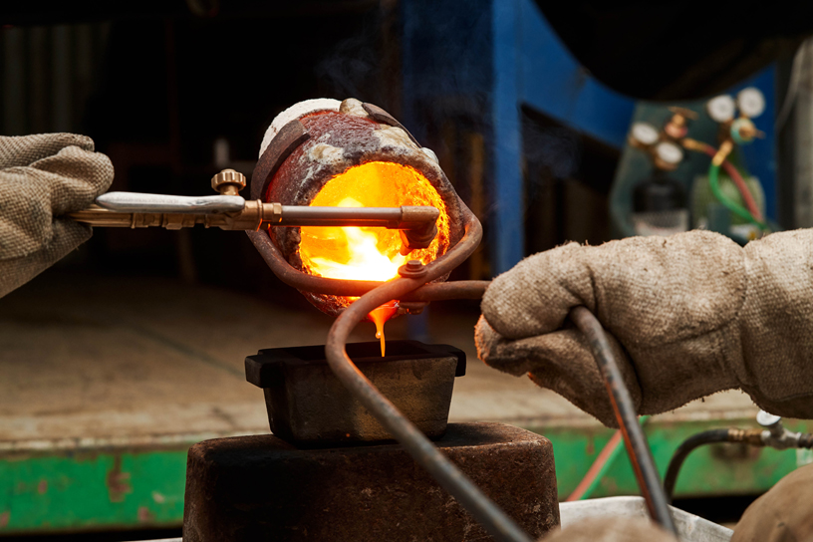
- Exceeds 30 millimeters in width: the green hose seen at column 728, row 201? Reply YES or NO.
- NO
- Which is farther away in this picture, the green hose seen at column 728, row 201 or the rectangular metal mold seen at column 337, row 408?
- the green hose
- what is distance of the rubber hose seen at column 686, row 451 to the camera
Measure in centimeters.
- 108.9 centimeters
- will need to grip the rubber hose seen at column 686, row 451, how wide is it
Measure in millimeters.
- 12 millimeters
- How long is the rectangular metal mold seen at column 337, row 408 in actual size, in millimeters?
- 138 millimeters
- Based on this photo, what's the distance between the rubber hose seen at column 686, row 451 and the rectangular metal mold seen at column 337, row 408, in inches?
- 19.5 inches
